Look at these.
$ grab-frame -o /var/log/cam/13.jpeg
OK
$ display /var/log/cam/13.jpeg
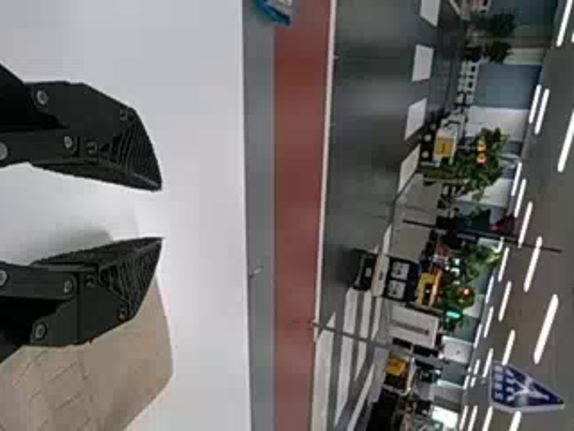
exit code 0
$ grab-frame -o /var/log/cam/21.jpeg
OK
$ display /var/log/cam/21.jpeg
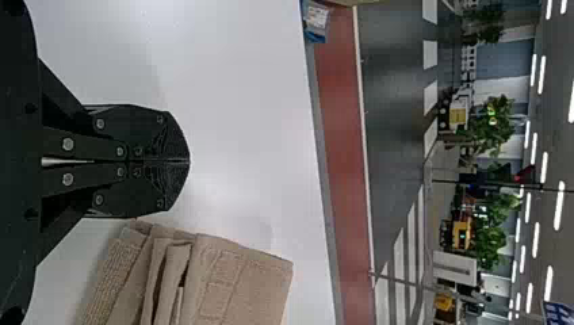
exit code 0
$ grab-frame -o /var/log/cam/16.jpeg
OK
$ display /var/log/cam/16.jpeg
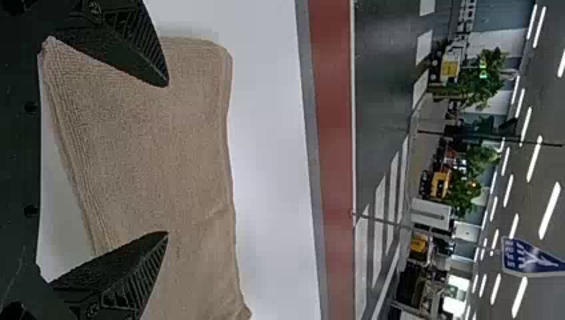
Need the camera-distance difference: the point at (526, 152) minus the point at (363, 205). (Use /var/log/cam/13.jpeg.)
About 7.29 metres.

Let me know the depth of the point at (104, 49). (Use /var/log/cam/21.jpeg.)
About 0.21 metres.

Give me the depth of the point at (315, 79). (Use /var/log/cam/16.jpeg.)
About 2.32 metres.

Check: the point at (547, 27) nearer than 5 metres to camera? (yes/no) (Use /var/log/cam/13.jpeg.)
No.

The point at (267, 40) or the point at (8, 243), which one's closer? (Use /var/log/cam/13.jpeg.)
The point at (8, 243).

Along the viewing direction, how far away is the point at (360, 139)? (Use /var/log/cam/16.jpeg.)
About 3.60 metres.

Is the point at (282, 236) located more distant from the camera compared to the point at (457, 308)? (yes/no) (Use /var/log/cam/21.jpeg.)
No.

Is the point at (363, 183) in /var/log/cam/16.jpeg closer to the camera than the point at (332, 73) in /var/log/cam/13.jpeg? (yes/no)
No.

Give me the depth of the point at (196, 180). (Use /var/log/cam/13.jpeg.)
About 0.48 metres.

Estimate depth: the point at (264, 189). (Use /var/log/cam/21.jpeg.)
About 0.37 metres.

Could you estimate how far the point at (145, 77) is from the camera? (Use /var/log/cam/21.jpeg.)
About 0.24 metres.

